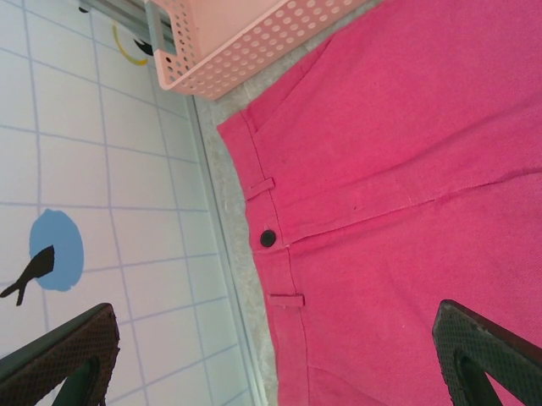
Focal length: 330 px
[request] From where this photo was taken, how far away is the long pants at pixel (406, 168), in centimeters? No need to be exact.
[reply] 33
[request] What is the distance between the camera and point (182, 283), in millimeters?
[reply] 448
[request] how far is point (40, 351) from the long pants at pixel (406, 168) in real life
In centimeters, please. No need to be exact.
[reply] 33
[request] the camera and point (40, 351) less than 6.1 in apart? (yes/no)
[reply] Yes
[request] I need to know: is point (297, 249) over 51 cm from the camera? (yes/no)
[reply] No
